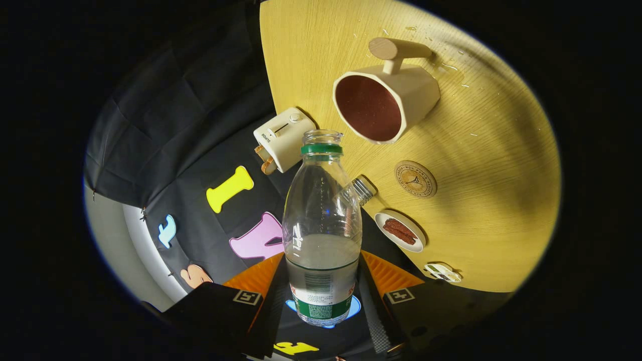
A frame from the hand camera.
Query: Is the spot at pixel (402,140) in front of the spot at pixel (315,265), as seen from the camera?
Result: Nope
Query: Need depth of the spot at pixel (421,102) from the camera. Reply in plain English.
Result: About 109 mm from the camera.
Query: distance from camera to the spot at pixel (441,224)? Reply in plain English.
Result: It's 310 mm away.
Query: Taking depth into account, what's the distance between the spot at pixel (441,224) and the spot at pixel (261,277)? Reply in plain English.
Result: About 386 mm.
